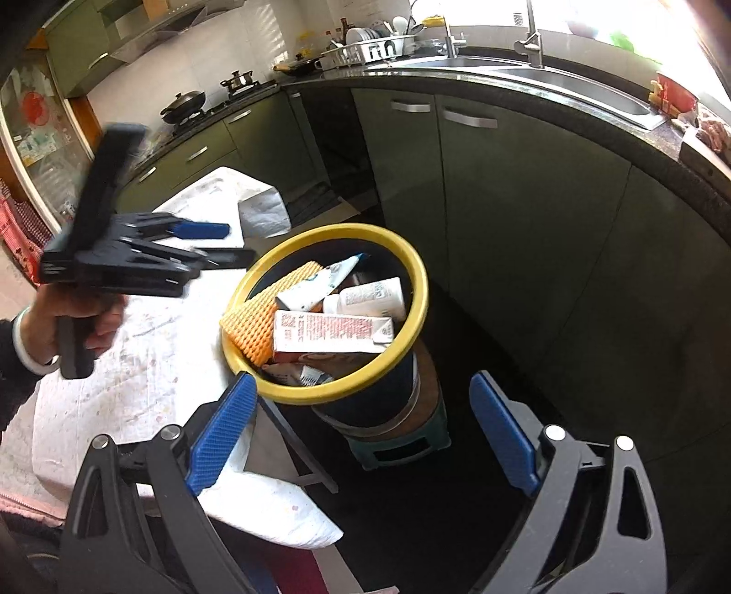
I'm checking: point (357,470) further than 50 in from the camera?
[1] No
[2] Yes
1
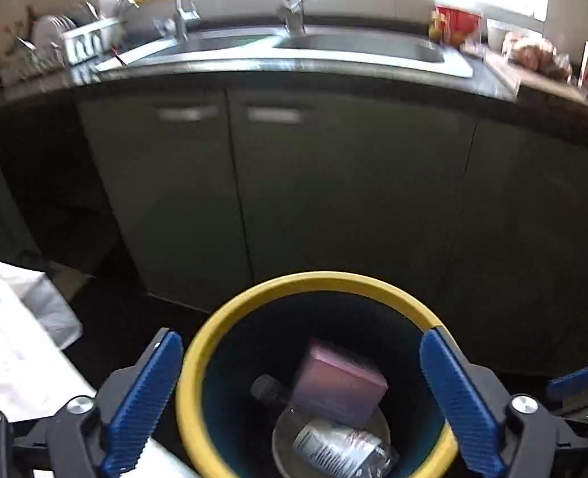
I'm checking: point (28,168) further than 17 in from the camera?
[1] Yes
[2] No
1
